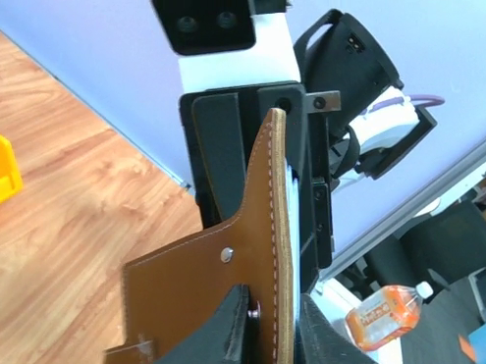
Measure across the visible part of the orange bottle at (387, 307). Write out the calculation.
True size ~ 10.1 cm
Endpoints: (378, 291), (403, 333)
Size in pixels = sqrt((403 - 378)**2 + (333 - 291)**2) = 49 px
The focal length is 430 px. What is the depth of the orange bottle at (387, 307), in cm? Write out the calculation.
Depth = focal length * true size / size in pixels = 430 * 10.1 / 49 = 88.6 cm
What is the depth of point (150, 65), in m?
0.835
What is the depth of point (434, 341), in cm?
344.1
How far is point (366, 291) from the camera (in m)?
2.674
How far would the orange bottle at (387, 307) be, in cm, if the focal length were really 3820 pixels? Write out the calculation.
Depth = focal length * true size / size in pixels = 3820 * 10.1 / 49 = 787.4 cm
